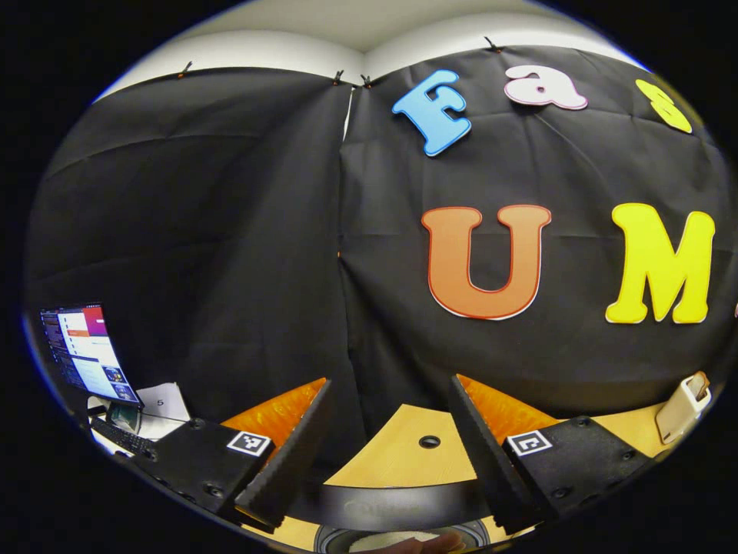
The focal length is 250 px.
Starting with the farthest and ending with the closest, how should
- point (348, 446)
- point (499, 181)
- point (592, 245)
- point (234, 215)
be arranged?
point (348, 446)
point (234, 215)
point (499, 181)
point (592, 245)

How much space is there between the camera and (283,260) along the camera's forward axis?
0.687 metres

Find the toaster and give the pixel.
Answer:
(683,406)

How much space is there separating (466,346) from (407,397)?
1.008ft

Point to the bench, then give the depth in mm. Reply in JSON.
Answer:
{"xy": [399, 458], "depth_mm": 425}

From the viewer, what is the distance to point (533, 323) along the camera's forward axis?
1.470 feet

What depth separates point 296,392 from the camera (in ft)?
0.400

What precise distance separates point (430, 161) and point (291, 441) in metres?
0.730

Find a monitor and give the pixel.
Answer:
[90, 354]

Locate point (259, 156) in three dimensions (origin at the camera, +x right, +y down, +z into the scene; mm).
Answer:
(-339, -405, 604)

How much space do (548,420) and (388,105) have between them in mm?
987

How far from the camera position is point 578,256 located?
37.4 cm

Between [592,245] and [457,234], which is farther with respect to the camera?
[457,234]

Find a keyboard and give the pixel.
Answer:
(122,437)

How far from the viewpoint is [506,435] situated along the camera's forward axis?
0.067m

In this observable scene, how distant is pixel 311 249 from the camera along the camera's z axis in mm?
729

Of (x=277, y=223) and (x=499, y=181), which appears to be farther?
(x=277, y=223)

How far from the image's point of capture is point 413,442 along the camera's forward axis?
47.5 cm

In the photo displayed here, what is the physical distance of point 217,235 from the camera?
58.3cm

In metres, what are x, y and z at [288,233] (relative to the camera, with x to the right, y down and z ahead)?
(-0.240, -0.145, 0.691)

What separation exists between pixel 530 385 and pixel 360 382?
1.790 ft
